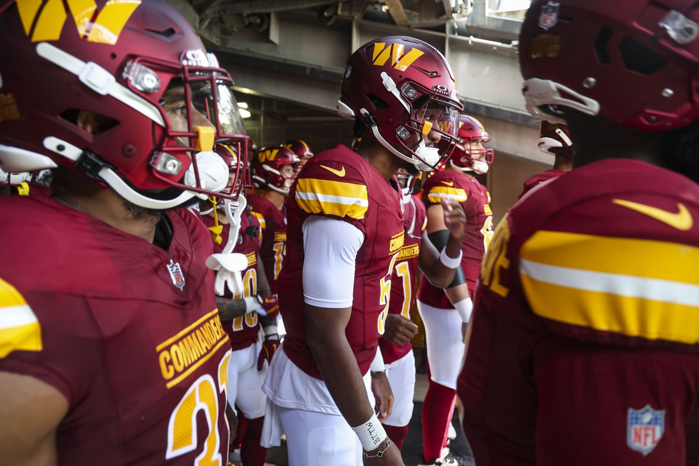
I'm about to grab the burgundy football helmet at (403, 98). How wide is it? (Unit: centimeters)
24.6 centimeters
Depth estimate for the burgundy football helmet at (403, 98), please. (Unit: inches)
67.4 inches
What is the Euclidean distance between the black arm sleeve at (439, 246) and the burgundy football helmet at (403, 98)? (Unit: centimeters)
77.3 centimeters
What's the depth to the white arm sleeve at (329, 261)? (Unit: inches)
58.6 inches
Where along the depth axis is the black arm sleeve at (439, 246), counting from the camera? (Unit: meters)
2.373 meters
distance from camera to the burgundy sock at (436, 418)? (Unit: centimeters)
241.3 centimeters
